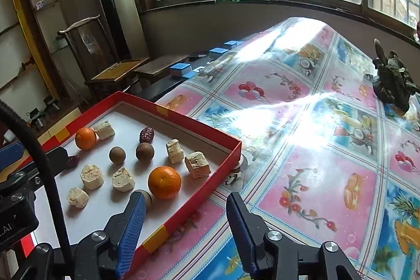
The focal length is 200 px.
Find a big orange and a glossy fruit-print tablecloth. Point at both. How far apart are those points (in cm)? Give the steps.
Big orange: pixel (164, 182), depth ≈ 19.0 cm
Glossy fruit-print tablecloth: pixel (327, 176), depth ≈ 18.8 cm
Offset in the image plane ≈ 18.7 cm
Depth offset = 19.0 - 18.8 = 0.2 cm
Distance = √(offset in the image plane² + depth offset²) = √(18.7² + 0.2²) = 18.7 cm
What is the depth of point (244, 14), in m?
1.11
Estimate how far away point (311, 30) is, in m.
0.38
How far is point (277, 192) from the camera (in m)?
0.19
